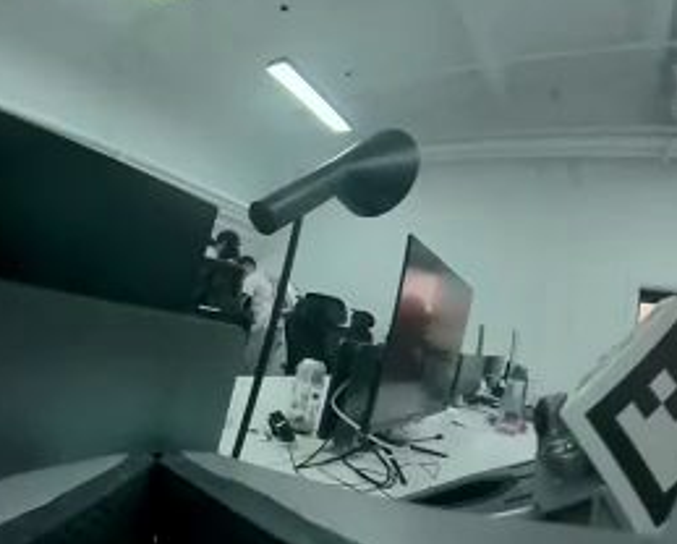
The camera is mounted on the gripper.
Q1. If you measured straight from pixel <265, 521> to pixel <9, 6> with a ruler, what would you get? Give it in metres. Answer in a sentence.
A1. Measured in 3D, the distance from pixel <265, 521> to pixel <9, 6> is 3.88 m.

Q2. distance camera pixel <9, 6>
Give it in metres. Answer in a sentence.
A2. The estimated depth of pixel <9, 6> from the camera is 2.03 m.

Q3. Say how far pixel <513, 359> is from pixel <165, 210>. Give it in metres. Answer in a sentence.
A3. The actual distance between pixel <513, 359> and pixel <165, 210> is close to 2.99 m.

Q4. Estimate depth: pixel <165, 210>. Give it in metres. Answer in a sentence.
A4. From the viewpoint of this photo, pixel <165, 210> is 0.62 m away.

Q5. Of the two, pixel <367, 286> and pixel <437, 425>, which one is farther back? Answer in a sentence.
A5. For pixel <367, 286> versus pixel <437, 425>, the deeper object is pixel <367, 286>.

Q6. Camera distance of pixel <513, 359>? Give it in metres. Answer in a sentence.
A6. Pixel <513, 359> appears at a camera distance of 3.05 m.

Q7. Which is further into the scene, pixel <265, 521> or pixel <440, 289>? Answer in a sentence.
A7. Between pixel <265, 521> and pixel <440, 289>, the object deeper in the scene is pixel <440, 289>.

